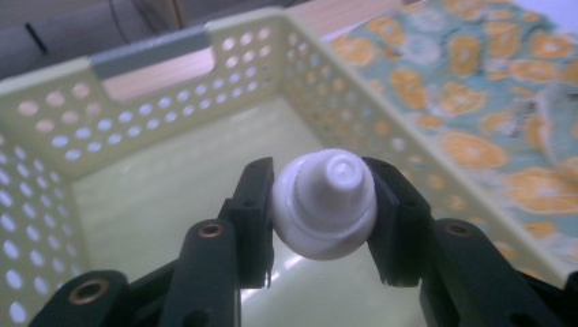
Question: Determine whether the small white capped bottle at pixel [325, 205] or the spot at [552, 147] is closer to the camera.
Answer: small white capped bottle at pixel [325, 205]

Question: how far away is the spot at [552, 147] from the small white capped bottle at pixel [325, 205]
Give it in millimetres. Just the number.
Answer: 293

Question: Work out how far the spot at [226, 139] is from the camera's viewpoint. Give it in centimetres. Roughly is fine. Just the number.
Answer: 25

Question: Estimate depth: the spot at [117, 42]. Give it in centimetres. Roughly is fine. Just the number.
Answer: 135

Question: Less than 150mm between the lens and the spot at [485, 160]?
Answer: no

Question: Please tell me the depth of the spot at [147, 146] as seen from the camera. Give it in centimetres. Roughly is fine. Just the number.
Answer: 24

